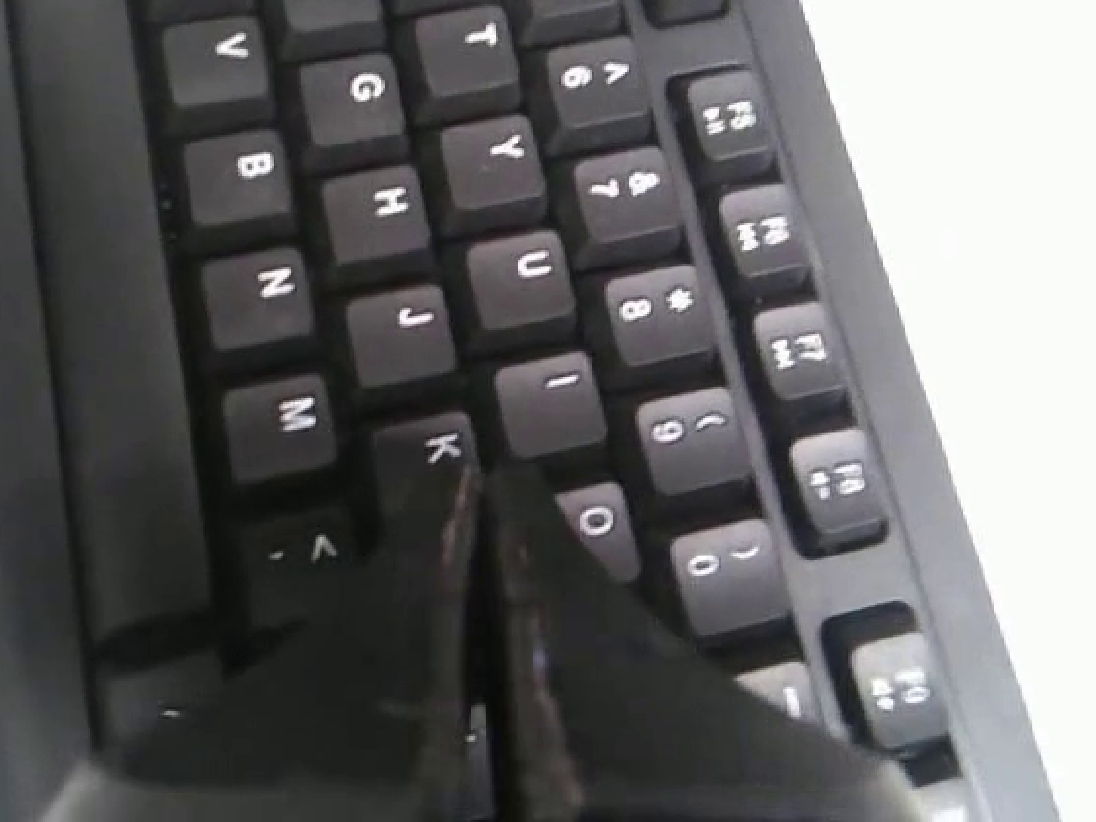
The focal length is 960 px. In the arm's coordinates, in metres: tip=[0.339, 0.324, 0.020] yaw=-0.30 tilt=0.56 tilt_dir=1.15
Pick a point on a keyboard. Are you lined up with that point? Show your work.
Keyboard: pixel (342, 192)
Spot straight below the gripper: (471, 577)
Gap right in the picture: about -0.020 m
Gap up in the picture: about 0.055 m
Picture right, in the arm's axes = (cos(yaw), sin(yaw)) = (cos(-0.30), sin(-0.30)) = (0.955, -0.296)
Picture up, in the arm's axes = (-sin(yaw), cos(yaw)) = (0.296, 0.955)
Move = gap right * picture right + gap up * picture up = -0.020 * (0.955, -0.296) + 0.055 * (0.296, 0.955) = (-0.003, 0.058) m
New position = tip + move = (0.339, 0.324) + (-0.003, 0.058) = (0.336, 0.382) m
Distance to move = sqrt((-0.003)^2 + 0.058^2) = 0.058 m
Lined up (within 0.02 m)? 0.058 >= 0.02, so no
